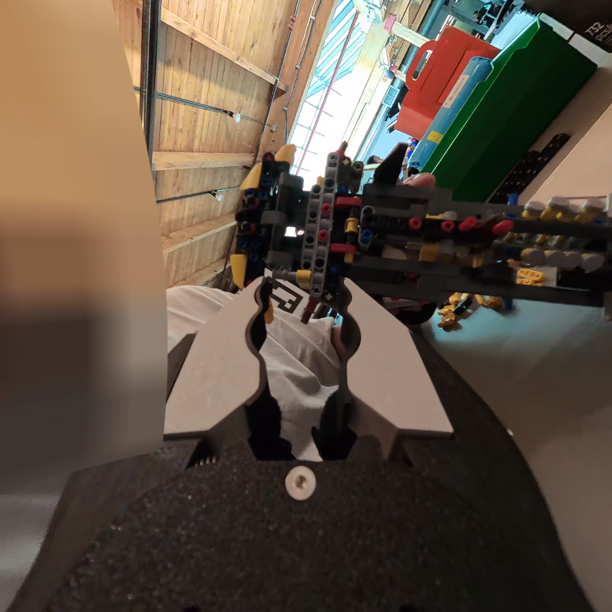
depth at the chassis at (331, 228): 154 millimetres
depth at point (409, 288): 147 millimetres
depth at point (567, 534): 123 millimetres
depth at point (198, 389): 73 millimetres
